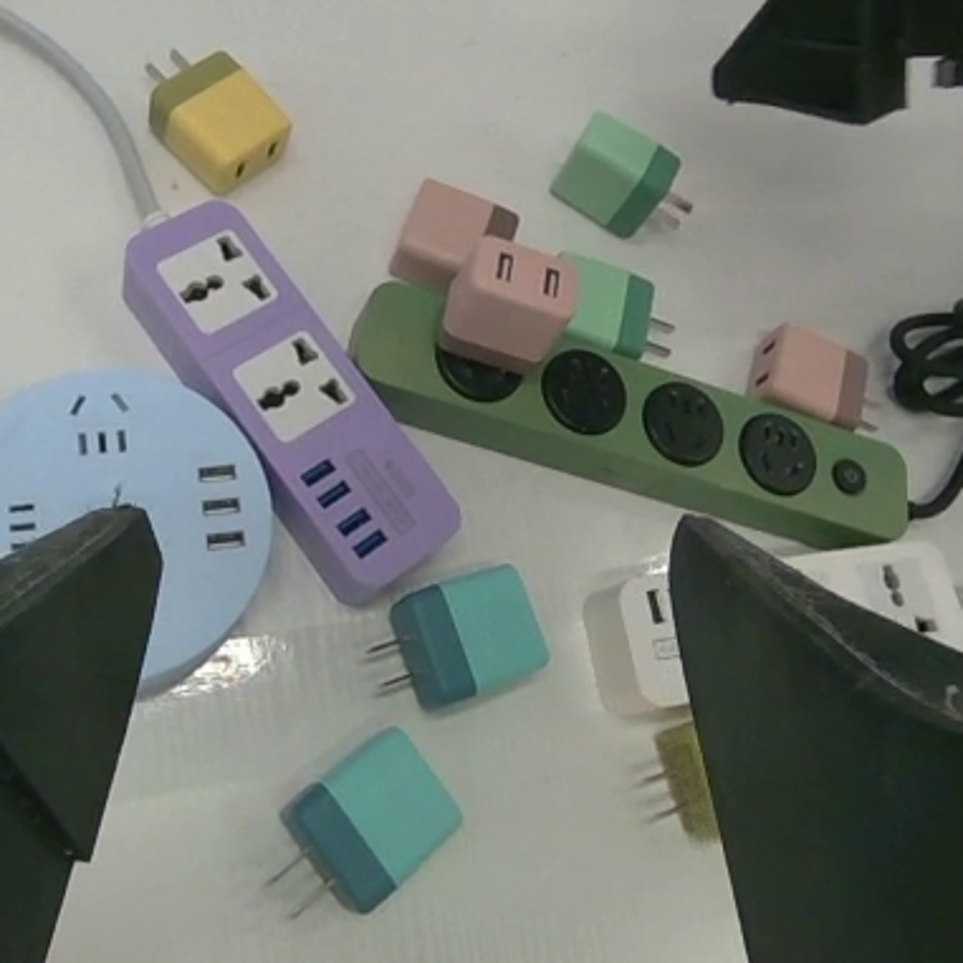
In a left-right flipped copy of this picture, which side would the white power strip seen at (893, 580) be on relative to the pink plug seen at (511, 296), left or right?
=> Left
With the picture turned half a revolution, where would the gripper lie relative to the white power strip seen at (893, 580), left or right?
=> Right
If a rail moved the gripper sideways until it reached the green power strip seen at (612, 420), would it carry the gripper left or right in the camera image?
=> Right
